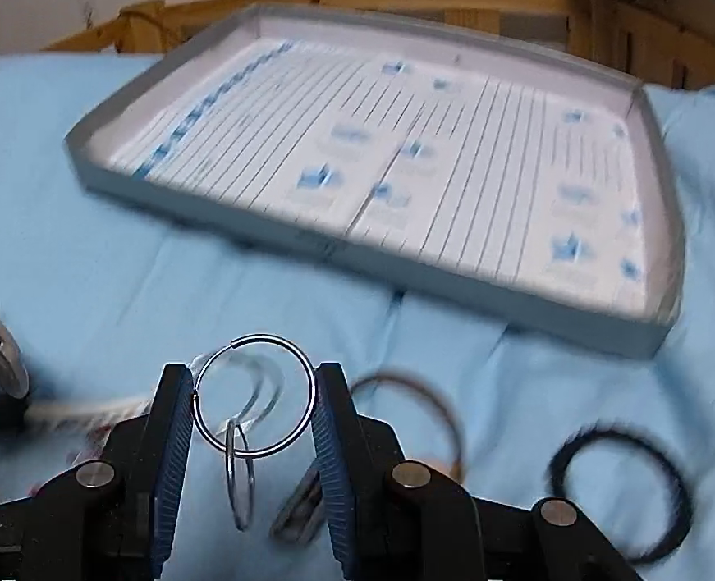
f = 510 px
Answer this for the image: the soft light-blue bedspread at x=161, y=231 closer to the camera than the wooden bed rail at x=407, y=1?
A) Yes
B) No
A

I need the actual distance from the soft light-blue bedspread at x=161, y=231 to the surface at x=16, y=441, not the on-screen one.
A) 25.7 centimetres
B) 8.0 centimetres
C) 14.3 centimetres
C

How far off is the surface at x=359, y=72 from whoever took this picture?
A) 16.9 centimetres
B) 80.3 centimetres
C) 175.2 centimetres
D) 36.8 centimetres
D

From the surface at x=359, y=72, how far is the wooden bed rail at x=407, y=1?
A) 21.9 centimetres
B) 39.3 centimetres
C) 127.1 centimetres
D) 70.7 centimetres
D

